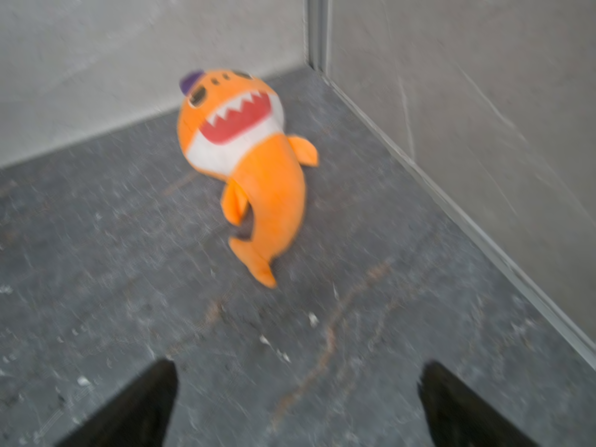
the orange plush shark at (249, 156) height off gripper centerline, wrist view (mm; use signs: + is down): -32
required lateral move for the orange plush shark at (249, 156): left
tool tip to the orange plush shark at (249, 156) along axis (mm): 194
